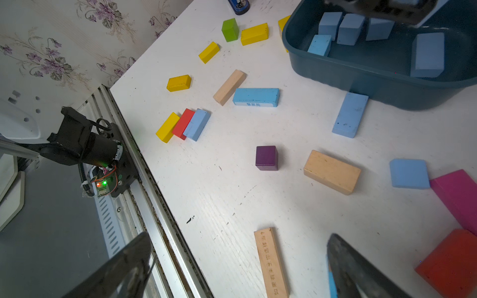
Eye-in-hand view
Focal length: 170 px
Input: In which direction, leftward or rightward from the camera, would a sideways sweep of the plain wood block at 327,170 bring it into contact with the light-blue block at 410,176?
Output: Rightward
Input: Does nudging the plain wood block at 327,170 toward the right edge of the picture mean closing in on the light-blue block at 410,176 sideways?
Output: Yes
